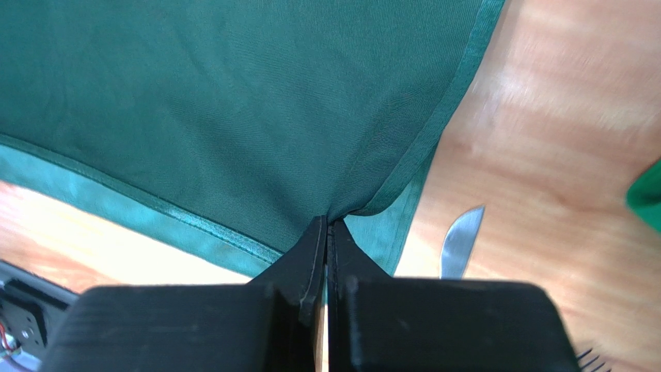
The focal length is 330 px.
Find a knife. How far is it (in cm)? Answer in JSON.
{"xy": [462, 233], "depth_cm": 18.5}
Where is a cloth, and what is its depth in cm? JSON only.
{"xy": [219, 119], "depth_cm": 19.3}
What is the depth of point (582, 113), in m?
0.14
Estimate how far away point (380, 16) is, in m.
0.15
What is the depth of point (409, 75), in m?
0.15
